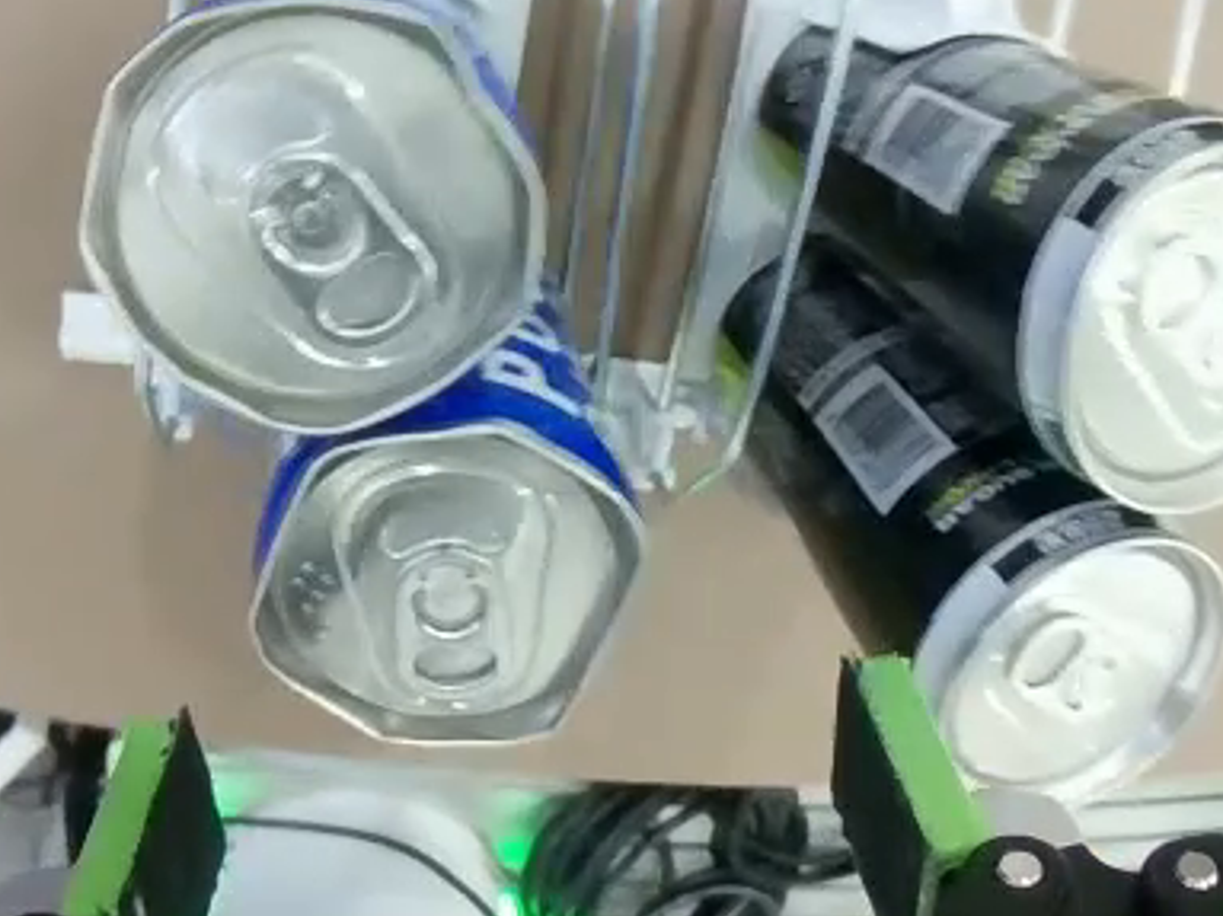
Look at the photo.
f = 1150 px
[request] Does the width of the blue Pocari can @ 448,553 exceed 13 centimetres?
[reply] No
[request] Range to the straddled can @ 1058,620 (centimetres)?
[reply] Roughly 15.3 centimetres from the viewpoint.
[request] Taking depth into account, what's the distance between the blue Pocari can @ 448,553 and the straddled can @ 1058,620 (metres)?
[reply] Just about 0.090 metres.
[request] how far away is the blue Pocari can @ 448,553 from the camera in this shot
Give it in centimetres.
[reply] It's roughly 14.4 centimetres from the lens.
